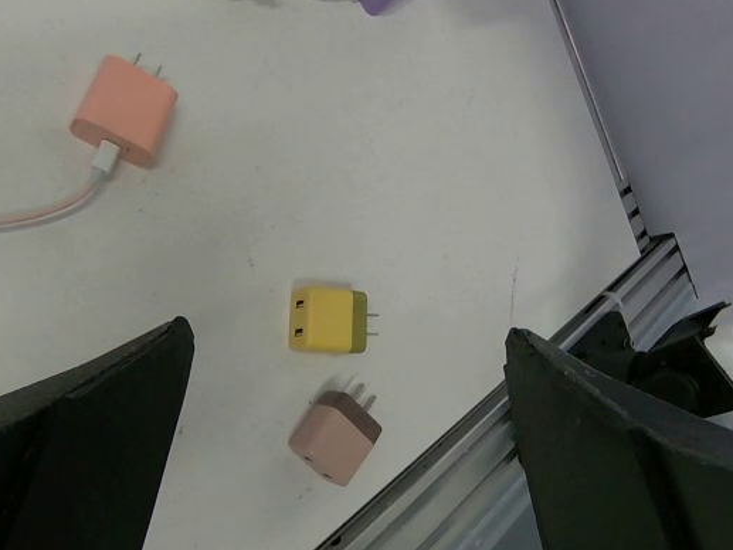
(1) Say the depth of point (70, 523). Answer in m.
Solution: 0.091 metres
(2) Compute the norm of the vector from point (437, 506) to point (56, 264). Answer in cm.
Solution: 30.7 centimetres
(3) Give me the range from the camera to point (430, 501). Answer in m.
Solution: 0.411 metres
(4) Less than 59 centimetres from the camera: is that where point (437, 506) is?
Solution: Yes
